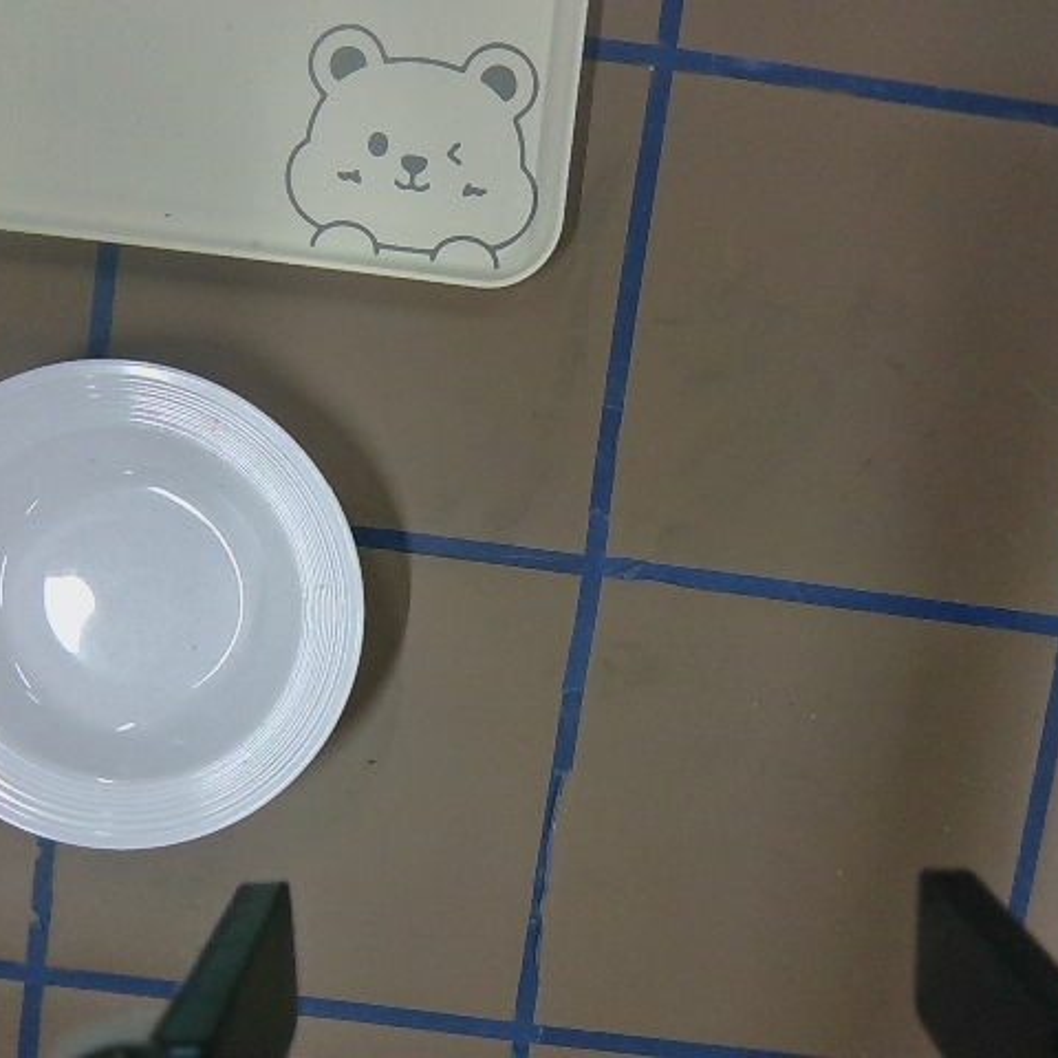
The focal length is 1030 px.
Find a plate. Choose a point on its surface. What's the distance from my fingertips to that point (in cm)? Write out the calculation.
Where the fingertips would meet: at (597, 898), depth: about 16.0 cm
Plate: at (113, 571), depth: about 48.3 cm
Ahead = object depth - fingertip depth = 48.3 - 16.0 = 32.3 cm
Right of the fingertips: about -20.4 cm
Down from the fingertips: about -3.7 cm
Straight-line distance = sqrt(ahead^2 + right^2 + down^2) = sqrt(32.3^2 + (-20.4)^2 + (-3.7)^2) = 38.4 cm
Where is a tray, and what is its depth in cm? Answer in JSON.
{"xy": [389, 137], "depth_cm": 47.2}
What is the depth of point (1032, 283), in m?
0.485
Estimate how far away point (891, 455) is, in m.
0.492
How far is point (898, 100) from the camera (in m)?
0.476
